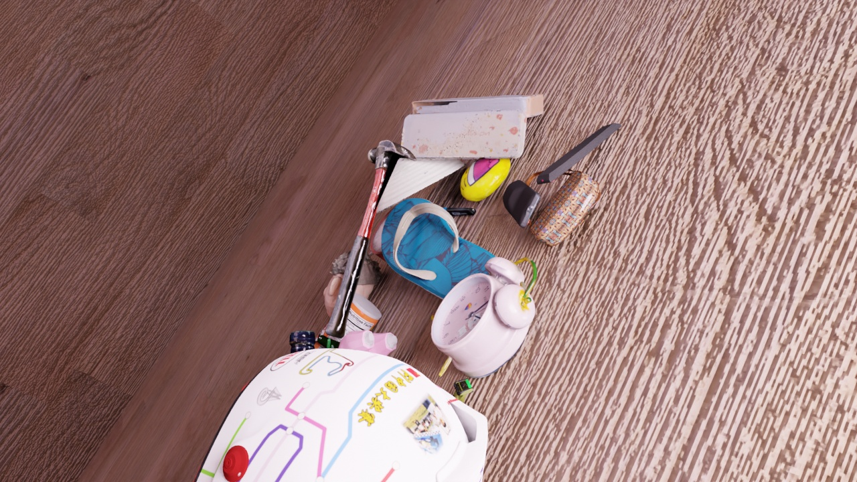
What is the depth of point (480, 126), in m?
0.938
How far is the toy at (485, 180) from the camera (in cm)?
95.5
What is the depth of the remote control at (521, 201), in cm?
80.3
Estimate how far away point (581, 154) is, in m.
0.751
